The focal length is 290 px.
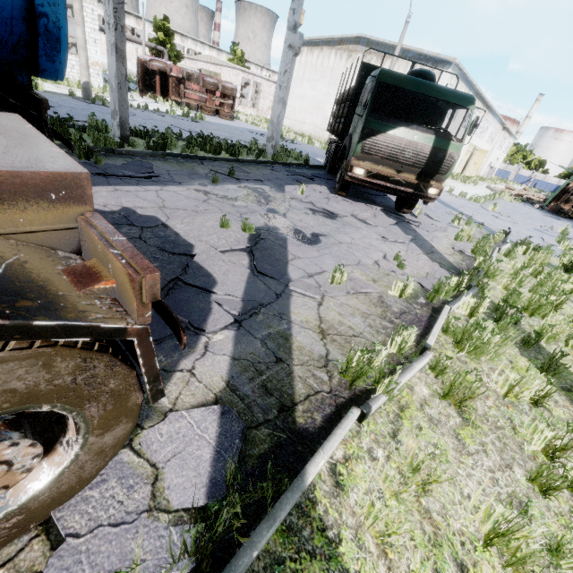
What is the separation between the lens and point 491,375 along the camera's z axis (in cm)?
359

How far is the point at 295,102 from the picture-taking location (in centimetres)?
3112

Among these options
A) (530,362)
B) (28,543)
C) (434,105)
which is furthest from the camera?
(434,105)

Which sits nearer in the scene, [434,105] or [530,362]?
[530,362]

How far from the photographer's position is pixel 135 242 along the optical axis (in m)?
4.25

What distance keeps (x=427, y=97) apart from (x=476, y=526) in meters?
11.1

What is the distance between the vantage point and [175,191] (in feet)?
21.6

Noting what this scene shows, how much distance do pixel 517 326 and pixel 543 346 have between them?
0.55 metres

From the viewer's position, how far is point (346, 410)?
2.63 metres

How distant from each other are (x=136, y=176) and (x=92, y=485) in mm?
6556

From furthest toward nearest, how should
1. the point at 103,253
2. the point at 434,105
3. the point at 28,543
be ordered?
1. the point at 434,105
2. the point at 28,543
3. the point at 103,253

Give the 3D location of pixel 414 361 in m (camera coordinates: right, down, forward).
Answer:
(1.44, 0.84, 3.23)

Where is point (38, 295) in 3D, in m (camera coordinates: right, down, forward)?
(-0.94, 0.04, 1.08)

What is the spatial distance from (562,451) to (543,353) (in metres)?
2.32

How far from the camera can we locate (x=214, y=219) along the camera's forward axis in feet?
18.3

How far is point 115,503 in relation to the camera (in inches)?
65.5

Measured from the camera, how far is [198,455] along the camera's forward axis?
196cm

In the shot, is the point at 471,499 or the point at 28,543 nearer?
the point at 28,543

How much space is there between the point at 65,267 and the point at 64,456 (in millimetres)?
964

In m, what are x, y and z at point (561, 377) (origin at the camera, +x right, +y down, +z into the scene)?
(3.78, 1.25, 3.93)

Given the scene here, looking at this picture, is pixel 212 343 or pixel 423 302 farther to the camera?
pixel 423 302

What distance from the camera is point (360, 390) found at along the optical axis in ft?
9.41

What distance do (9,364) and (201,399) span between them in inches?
61.0
